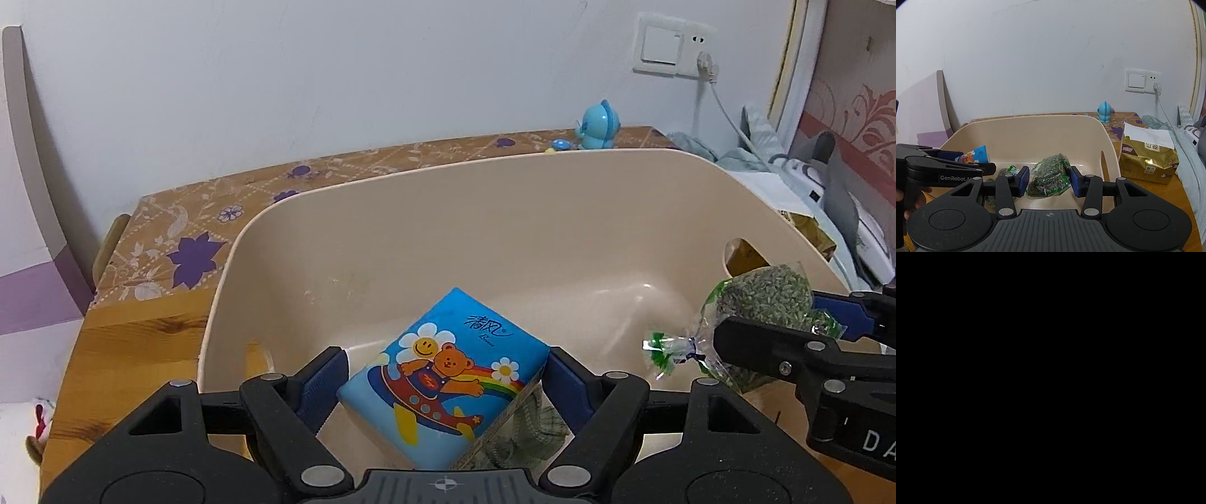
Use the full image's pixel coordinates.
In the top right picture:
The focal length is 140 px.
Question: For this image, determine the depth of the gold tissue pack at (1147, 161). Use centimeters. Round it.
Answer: Roughly 22 cm.

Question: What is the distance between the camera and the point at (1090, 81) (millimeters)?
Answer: The depth is 485 mm.

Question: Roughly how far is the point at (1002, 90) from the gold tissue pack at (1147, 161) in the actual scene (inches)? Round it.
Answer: Straight line: 21 in.

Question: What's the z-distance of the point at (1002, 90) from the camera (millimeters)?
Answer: 541 mm or so.

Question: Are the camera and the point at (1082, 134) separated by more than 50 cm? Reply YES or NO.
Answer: NO

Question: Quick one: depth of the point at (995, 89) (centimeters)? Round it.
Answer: Depth: 54 cm.

